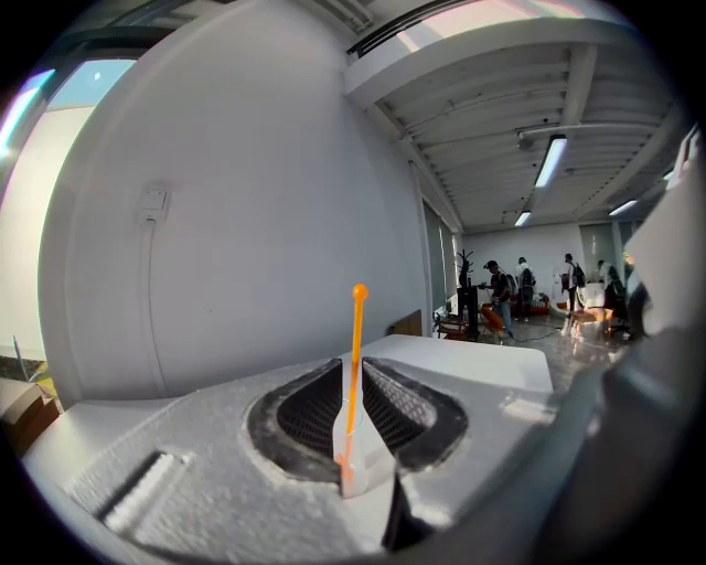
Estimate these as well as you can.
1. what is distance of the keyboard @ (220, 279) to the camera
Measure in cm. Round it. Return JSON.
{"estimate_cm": null}
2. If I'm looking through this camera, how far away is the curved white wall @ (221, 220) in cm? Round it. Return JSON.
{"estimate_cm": 39}
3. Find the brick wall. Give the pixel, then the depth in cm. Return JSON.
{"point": null, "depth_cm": null}
